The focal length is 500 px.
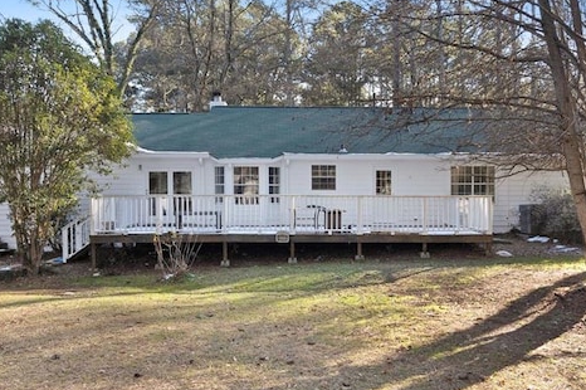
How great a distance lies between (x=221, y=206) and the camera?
14.3 metres

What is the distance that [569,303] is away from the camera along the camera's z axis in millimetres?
7172

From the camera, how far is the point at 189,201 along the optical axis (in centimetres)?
1383

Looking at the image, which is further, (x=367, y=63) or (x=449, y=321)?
(x=367, y=63)

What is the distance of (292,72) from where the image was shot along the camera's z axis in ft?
103

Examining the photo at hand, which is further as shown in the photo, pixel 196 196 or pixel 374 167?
pixel 374 167

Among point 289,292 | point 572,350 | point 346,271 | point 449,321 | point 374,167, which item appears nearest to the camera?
point 572,350

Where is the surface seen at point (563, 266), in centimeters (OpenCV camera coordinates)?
(582, 153, 1070)

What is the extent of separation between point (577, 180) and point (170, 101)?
1348 inches

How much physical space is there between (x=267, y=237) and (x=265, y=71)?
2102cm

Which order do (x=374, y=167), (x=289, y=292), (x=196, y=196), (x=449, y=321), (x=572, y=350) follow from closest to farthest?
1. (x=572, y=350)
2. (x=449, y=321)
3. (x=289, y=292)
4. (x=196, y=196)
5. (x=374, y=167)

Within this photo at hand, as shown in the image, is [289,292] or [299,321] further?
[289,292]

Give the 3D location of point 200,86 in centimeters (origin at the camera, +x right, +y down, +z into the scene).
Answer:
(-580, -680, 3211)

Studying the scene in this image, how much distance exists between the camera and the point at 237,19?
106ft

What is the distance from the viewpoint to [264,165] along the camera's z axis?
15995mm

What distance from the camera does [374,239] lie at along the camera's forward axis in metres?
13.2

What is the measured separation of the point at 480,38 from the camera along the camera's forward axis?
825 cm

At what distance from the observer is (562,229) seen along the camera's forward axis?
1494cm

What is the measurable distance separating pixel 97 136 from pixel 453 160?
9972 millimetres

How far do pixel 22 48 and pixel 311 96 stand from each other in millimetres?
21259

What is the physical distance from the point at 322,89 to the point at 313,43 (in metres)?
4.01

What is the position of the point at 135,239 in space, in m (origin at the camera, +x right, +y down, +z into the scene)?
(-4.08, 1.16, 13.01)

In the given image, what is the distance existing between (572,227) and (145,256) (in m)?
12.5
